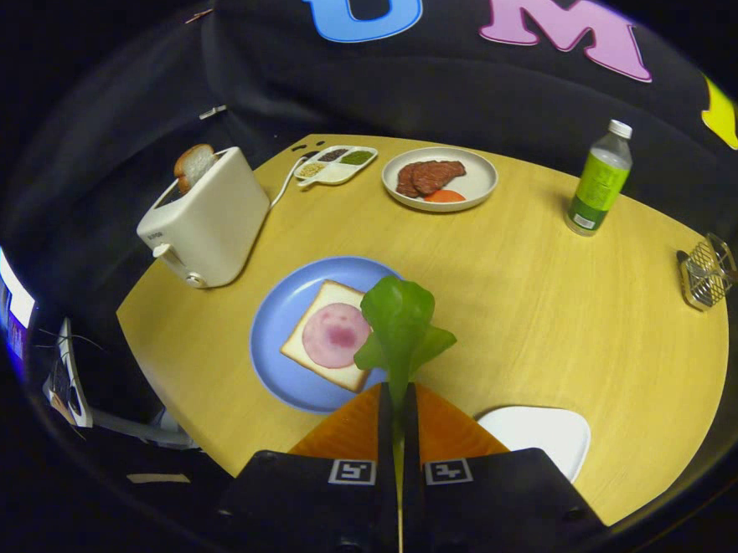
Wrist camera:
### Is the point at (193, 259) more distant from the camera than 20 inches? True or false?
false

### The small divided dish located at (335, 166): more than 9.6 inches from the lens or not? True or false?
true

### At what distance from the camera does the point at (236, 386) appear? Reply in plain English.
11.9 inches or so.

